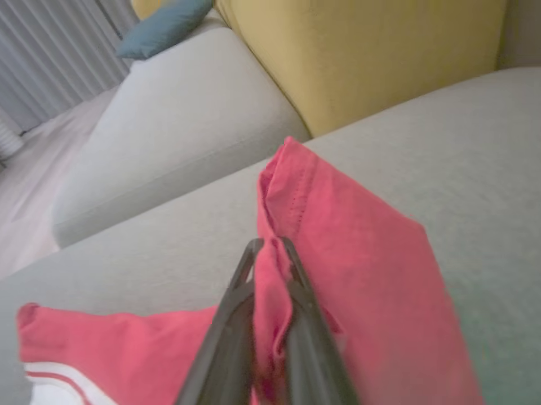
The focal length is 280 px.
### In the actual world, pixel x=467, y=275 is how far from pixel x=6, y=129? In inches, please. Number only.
147.2

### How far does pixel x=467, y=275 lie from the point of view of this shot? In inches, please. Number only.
6.7

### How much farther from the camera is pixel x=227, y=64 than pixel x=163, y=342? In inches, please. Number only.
25.1

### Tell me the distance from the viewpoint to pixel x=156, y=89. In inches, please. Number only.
32.8

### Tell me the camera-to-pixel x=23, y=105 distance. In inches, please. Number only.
123.9

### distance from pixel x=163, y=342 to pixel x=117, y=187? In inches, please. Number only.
17.2

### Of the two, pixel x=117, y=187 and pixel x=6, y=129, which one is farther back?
pixel x=6, y=129

